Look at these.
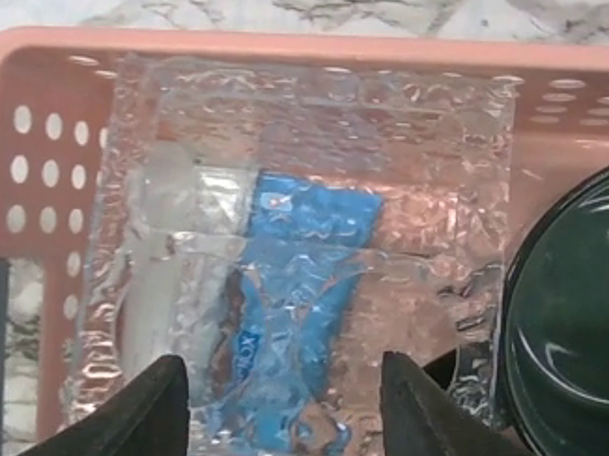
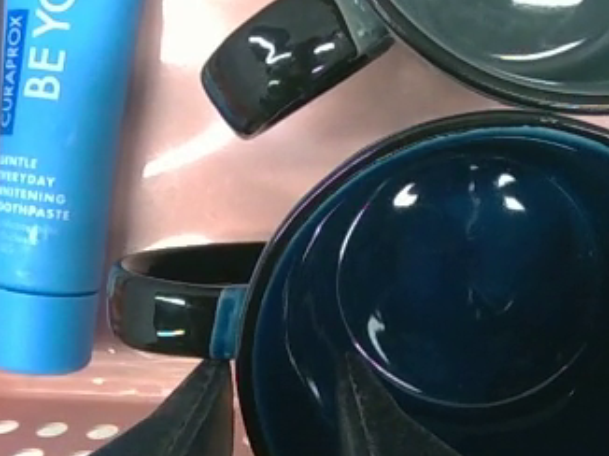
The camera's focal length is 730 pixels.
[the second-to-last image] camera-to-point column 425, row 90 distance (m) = 0.18
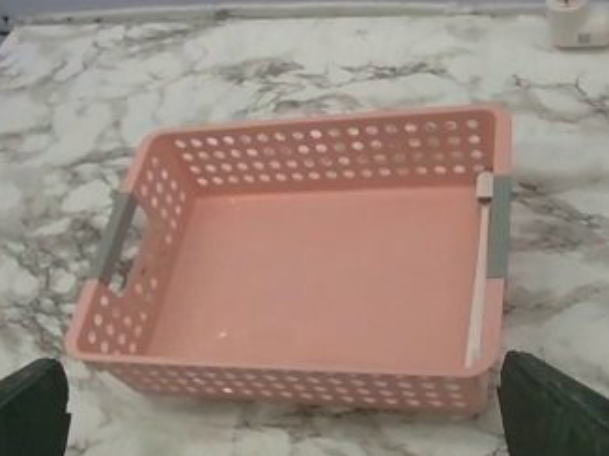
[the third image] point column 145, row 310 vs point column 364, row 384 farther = point column 145, row 310
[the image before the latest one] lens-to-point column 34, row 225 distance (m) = 0.19
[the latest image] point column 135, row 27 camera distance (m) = 0.87
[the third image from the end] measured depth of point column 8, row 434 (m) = 0.30
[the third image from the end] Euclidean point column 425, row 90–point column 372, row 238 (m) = 0.09
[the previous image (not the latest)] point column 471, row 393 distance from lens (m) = 0.19
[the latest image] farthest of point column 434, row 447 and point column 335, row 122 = point column 335, row 122
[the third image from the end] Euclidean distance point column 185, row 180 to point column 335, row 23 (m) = 0.08
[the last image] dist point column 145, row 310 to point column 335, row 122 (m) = 0.21
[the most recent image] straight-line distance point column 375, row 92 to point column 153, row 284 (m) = 0.27
